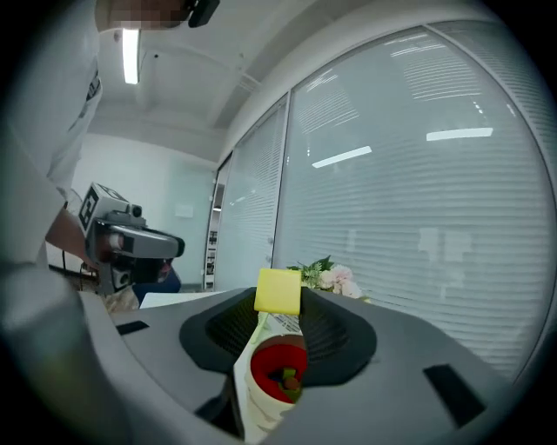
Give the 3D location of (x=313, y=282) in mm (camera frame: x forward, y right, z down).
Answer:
(294, 82, 142)

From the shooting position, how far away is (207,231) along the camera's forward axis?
2.237 meters

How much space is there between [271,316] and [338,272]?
1.585 ft

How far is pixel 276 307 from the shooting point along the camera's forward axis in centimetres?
9.2

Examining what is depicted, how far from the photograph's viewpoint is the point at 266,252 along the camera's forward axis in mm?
712

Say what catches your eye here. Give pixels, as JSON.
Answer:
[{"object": "container", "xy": [278, 374]}]

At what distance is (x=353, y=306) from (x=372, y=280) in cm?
37.3

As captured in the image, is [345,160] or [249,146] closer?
[345,160]

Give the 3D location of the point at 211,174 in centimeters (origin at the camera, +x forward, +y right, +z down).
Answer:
(227.0, -130.2, -93.2)

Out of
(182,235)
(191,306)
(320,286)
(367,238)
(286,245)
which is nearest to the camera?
(191,306)

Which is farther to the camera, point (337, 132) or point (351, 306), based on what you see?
point (337, 132)

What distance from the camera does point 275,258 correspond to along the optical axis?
66.7 cm

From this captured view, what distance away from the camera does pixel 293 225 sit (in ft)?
1.996

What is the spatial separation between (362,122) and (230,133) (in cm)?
241.2

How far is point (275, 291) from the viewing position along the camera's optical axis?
9.7cm

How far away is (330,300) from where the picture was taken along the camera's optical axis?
7.7 centimetres

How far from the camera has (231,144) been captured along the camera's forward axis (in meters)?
1.788

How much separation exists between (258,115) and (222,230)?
1343mm
